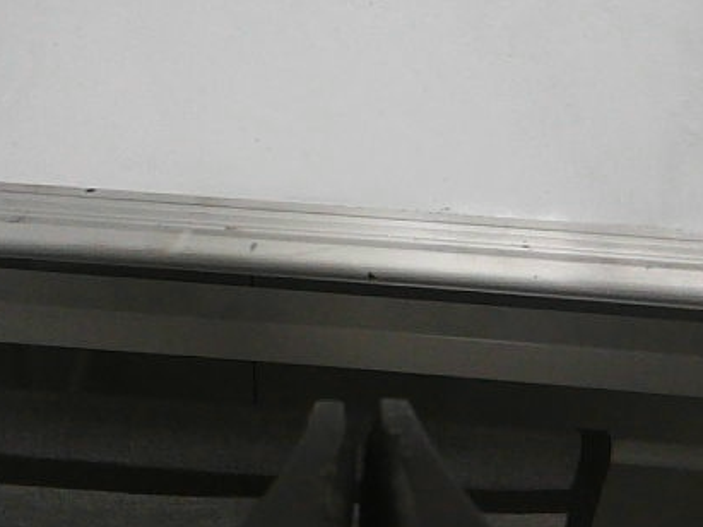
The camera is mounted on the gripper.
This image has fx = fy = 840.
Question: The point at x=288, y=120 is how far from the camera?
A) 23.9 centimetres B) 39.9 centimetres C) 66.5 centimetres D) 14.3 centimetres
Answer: A) 23.9 centimetres

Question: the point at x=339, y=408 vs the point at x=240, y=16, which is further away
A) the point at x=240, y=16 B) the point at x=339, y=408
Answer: A) the point at x=240, y=16

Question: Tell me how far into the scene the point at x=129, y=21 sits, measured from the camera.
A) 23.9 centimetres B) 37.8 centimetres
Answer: A) 23.9 centimetres

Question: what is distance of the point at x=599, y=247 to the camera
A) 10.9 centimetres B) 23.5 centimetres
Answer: B) 23.5 centimetres

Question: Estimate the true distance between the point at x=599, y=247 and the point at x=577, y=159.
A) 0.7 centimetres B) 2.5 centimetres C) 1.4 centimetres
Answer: B) 2.5 centimetres

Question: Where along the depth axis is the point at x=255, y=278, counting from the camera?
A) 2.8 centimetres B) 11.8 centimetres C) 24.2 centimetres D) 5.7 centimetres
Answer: C) 24.2 centimetres

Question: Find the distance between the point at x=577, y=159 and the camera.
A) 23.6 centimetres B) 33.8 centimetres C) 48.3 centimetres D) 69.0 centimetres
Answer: A) 23.6 centimetres

